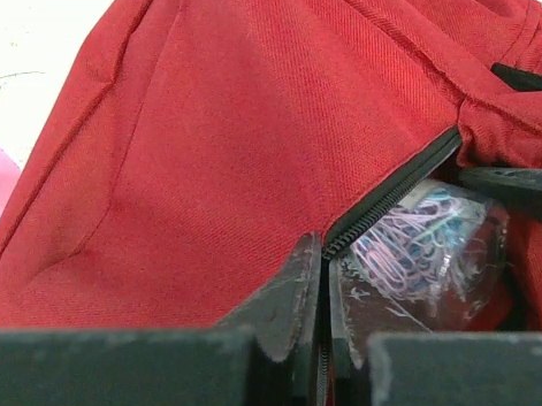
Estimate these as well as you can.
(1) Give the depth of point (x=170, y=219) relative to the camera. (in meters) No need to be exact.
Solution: 0.22 m.
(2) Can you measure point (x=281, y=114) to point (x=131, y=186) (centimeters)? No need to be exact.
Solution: 8 cm.
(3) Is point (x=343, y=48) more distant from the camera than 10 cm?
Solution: Yes.
